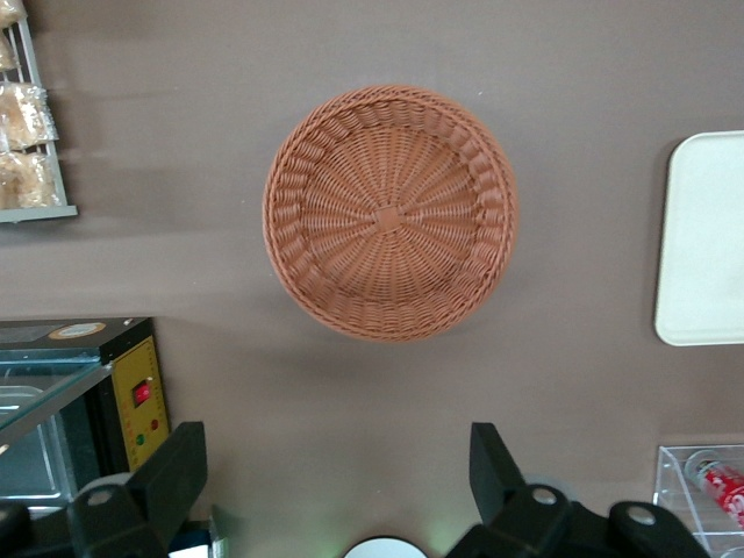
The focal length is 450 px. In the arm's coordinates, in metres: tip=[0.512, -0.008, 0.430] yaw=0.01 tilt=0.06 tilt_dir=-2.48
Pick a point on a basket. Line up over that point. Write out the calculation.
Basket: at (390, 209)
Going straight down, the gripper lands at: (379, 260)
Offset right in the picture ≈ 0.015 m
Offset up in the picture ≈ 0.063 m
Picture right, in the arm's axes = (cos(yaw), sin(yaw)) = (cos(0.01), sin(0.01)) = (1.000, 0.010)
Picture up, in the arm's axes = (-sin(yaw), cos(yaw)) = (-0.010, 1.000)
Move = offset right * picture right + offset up * picture up = 0.015 * (1.000, 0.010) + 0.063 * (-0.010, 1.000) = (0.014, 0.063) m
New position = tip + move = (0.512, -0.008) + (0.014, 0.063) = (0.526, 0.055) m
Length of the move = sqrt(0.014^2 + 0.063^2) = 0.065 m
Lined up already (within 0.02 m)? 0.065 >= 0.02, so no
